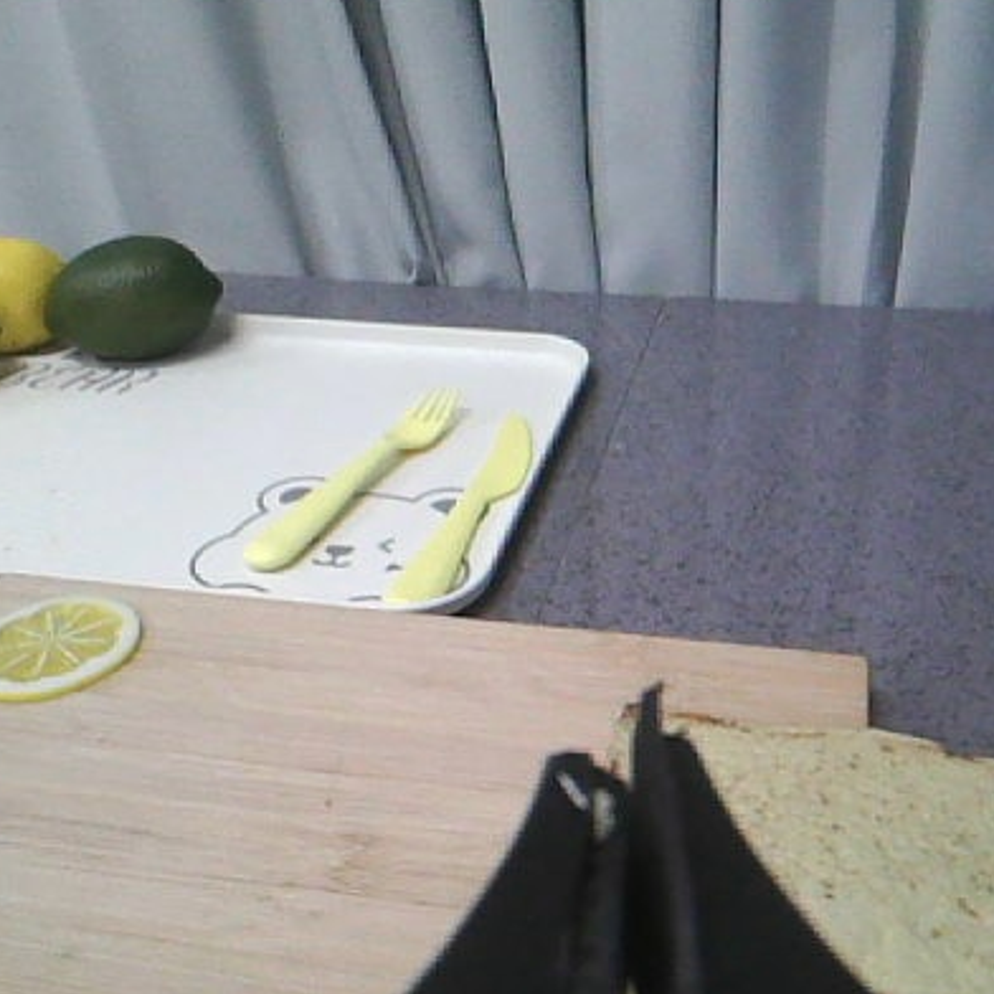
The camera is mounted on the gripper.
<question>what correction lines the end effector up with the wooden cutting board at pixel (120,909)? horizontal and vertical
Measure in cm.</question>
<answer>left 13.6 / down 15.5</answer>
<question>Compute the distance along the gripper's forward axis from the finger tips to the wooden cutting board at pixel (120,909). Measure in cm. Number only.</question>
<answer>18.4</answer>
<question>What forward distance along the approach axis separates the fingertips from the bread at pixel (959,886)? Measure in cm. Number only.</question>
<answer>17.2</answer>
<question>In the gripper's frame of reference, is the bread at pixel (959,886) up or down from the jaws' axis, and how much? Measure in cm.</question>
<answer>down 13.6</answer>
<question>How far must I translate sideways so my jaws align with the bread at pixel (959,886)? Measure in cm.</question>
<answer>right 8.8</answer>
